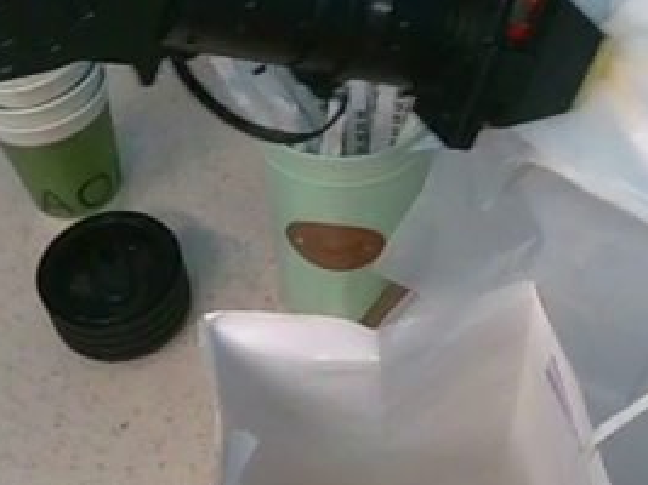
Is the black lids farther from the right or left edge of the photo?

Right

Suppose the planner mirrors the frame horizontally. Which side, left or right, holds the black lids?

Right

